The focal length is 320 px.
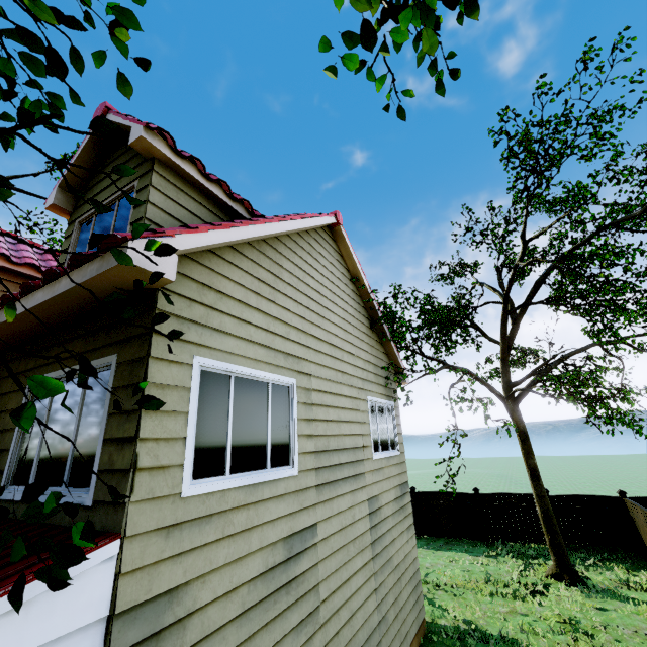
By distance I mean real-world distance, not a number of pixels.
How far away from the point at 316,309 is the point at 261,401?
243cm

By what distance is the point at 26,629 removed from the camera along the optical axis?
2.04 meters

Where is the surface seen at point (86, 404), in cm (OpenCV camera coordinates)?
(-257, 88, 351)

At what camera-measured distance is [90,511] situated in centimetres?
289

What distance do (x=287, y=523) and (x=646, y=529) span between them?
13181 mm

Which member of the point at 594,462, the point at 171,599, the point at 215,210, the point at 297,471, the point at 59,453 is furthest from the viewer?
the point at 594,462

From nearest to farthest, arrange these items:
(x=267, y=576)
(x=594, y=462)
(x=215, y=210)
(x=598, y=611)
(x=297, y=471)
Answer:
1. (x=267, y=576)
2. (x=297, y=471)
3. (x=215, y=210)
4. (x=598, y=611)
5. (x=594, y=462)

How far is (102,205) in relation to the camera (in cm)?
220

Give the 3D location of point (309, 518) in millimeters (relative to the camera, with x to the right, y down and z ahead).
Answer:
(-201, 2869, 4770)

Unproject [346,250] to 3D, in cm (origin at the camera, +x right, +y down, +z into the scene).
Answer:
(57, -182, 805)

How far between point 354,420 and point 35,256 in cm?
803

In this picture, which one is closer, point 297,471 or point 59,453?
point 59,453

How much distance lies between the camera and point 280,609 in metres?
3.89

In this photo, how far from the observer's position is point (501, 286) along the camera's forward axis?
13.1 metres

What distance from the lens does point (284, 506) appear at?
4340 mm

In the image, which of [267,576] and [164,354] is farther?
[267,576]

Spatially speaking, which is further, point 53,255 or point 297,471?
point 297,471

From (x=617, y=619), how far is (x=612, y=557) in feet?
16.6

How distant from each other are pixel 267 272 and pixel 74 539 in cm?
395

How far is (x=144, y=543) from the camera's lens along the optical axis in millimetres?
2725

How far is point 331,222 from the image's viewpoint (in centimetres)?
725

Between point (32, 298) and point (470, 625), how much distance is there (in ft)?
37.0

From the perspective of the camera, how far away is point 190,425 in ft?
11.0
